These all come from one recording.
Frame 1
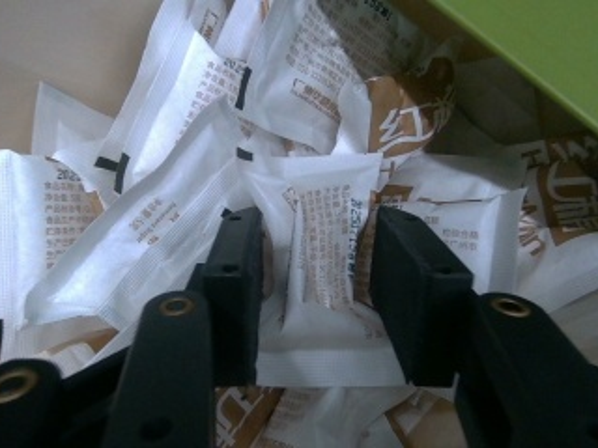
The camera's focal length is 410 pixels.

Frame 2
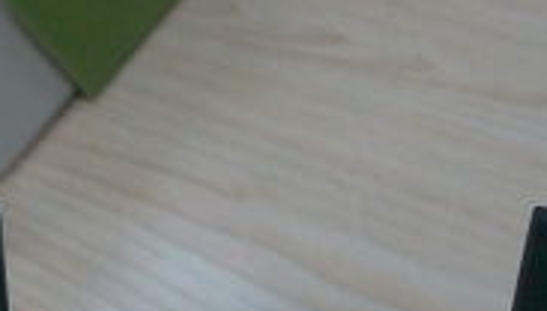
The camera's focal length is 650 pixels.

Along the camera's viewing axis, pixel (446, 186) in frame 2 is 0.232 m out.
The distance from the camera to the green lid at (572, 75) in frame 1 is 0.078 m.
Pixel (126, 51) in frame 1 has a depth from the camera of 0.113 m.
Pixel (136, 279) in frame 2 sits 0.199 m from the camera.
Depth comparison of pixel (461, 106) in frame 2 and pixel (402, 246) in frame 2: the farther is pixel (461, 106) in frame 2.
